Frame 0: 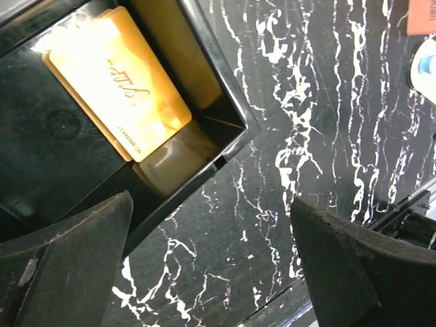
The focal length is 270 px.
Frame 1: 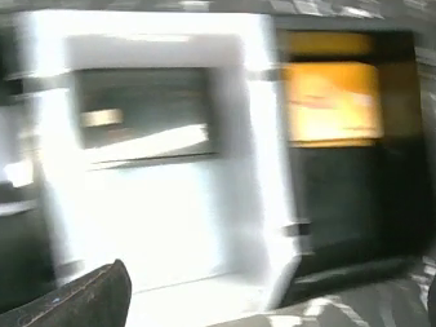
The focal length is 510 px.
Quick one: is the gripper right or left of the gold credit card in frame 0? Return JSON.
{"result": "right"}
